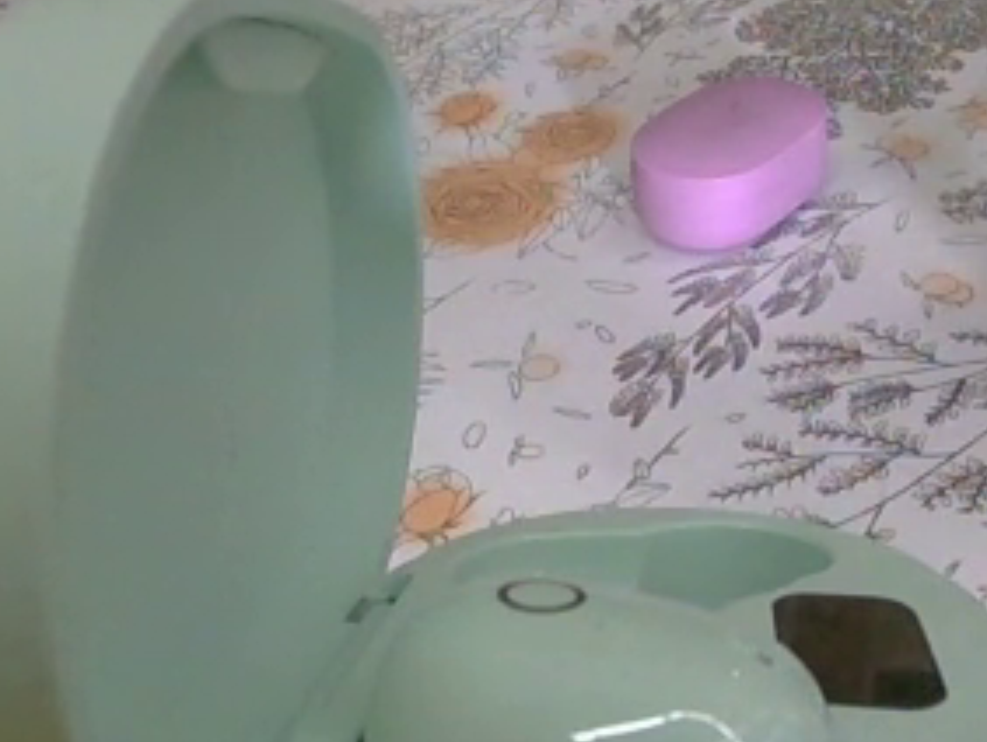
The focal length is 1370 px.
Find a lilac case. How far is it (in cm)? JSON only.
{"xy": [726, 159], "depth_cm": 34.0}
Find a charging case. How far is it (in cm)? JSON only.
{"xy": [134, 386], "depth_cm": 6.3}
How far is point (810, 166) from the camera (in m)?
0.36
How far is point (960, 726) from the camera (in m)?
0.06
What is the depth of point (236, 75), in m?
0.07
